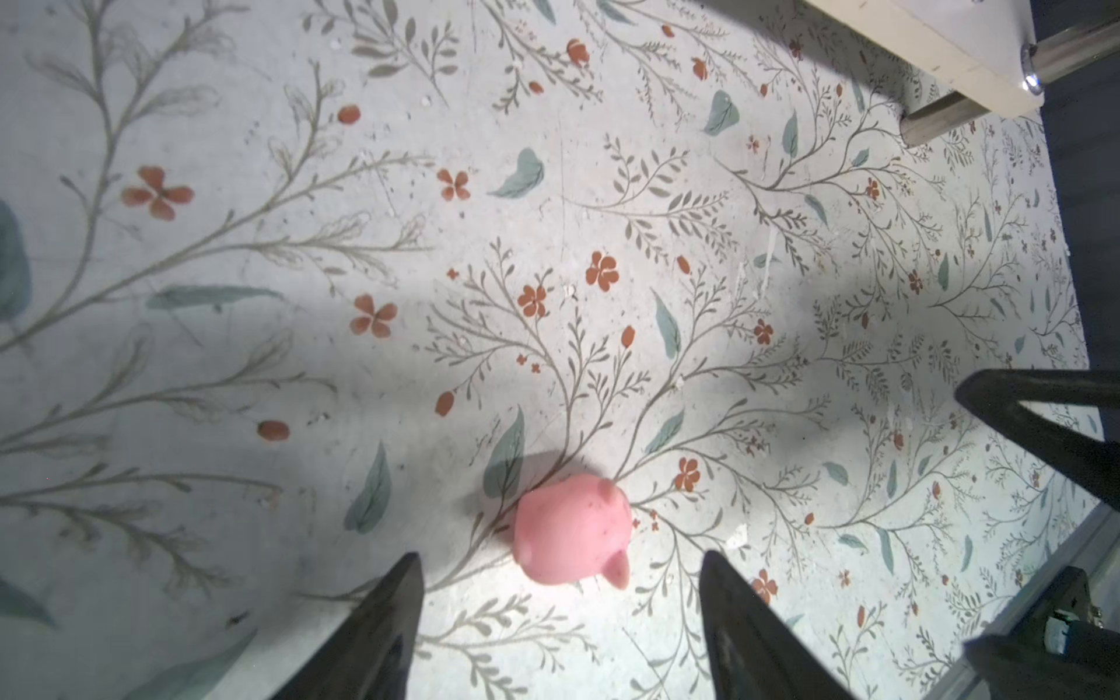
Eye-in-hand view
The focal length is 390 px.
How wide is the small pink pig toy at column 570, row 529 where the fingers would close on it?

Roughly 4.3 cm

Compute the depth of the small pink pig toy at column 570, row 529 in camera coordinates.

Roughly 12.7 cm

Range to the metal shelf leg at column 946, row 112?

Roughly 28.2 cm

